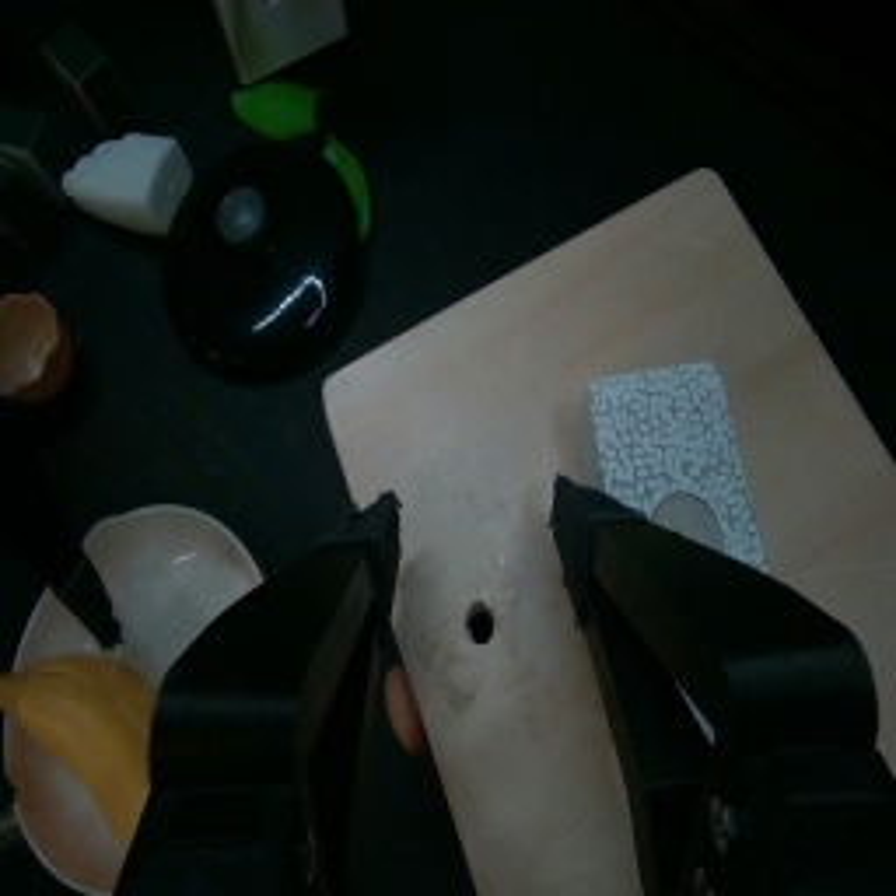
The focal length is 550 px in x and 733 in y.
<question>Looking at the dark round lid, how wide is it in millimetres? Number only.</question>
<answer>108</answer>
<question>what depth is the dark round lid at
Use millimetres. Number only.</question>
<answer>292</answer>
